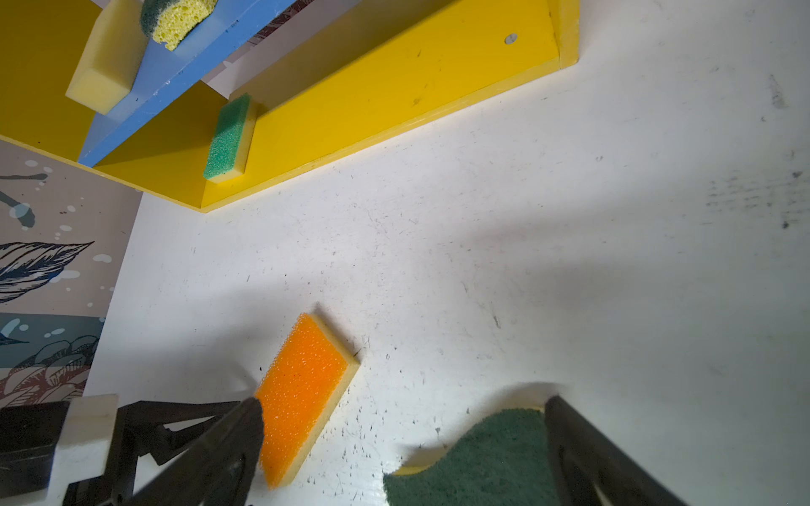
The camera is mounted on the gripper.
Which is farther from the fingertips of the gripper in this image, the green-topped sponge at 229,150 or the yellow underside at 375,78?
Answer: green-topped sponge
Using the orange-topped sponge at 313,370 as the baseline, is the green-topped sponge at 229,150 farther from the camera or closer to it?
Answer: farther
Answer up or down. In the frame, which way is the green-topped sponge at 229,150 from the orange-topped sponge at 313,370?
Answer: up
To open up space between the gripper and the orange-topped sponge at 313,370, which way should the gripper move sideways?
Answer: right
